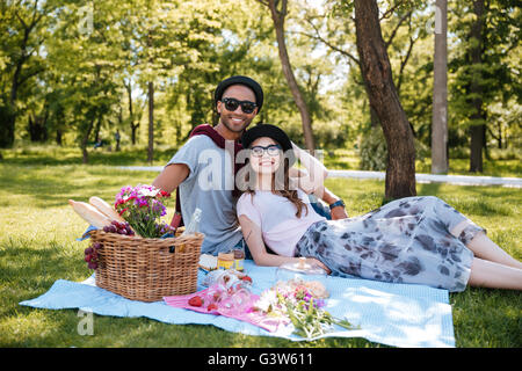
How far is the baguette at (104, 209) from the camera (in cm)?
321.9
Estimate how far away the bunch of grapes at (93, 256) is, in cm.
302.0
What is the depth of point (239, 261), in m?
3.866
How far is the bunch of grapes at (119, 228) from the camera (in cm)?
302.1
